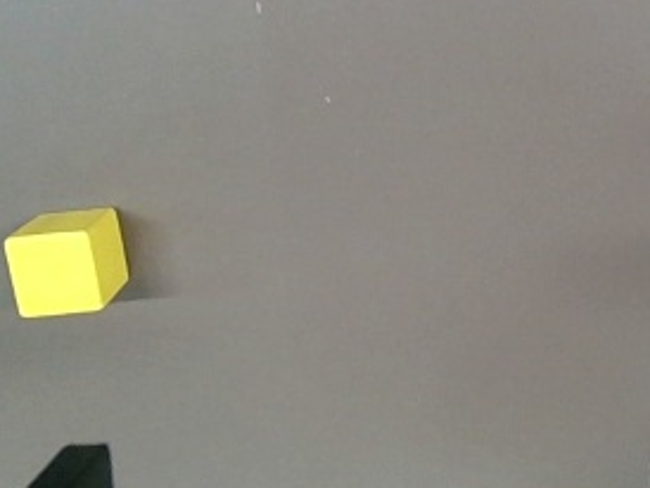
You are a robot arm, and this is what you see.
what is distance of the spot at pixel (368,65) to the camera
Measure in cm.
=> about 54.0 cm
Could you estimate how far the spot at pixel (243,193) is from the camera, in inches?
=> about 22.6 in
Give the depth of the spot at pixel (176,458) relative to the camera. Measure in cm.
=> about 64.0 cm
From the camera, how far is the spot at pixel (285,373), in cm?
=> about 61.0 cm
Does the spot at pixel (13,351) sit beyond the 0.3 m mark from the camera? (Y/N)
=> Y
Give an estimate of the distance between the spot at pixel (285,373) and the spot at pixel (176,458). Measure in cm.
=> about 9.6 cm
